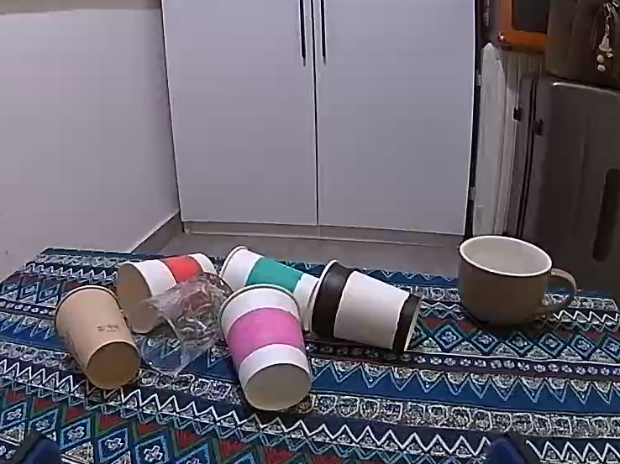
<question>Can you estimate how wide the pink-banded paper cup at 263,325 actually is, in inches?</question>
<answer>2.3 inches</answer>
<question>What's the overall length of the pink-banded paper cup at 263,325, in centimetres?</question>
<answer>11.1 centimetres</answer>
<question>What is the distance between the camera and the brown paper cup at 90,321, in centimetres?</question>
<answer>43.9 centimetres</answer>
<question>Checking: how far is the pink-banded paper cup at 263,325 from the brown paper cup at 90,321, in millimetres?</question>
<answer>155 millimetres</answer>
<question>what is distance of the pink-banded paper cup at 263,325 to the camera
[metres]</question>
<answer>0.419 metres</answer>
